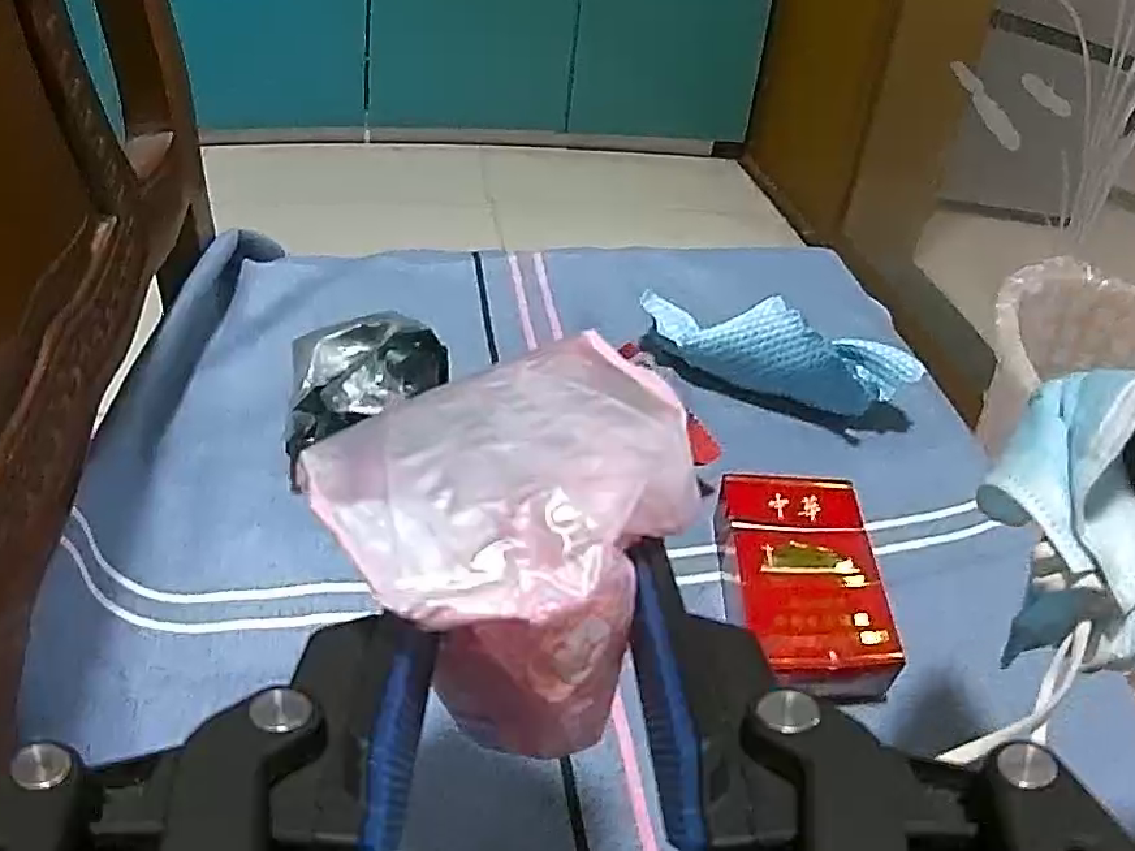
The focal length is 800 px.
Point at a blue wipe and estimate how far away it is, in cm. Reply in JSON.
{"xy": [771, 361], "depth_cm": 36.2}
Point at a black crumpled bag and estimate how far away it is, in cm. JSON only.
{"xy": [361, 374], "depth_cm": 31.8}
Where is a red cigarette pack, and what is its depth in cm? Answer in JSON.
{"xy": [803, 582], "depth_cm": 26.4}
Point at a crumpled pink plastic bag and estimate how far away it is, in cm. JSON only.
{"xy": [510, 517], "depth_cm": 10.3}
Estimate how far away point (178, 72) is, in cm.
36.8
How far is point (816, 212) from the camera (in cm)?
147.6
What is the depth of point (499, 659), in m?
0.099
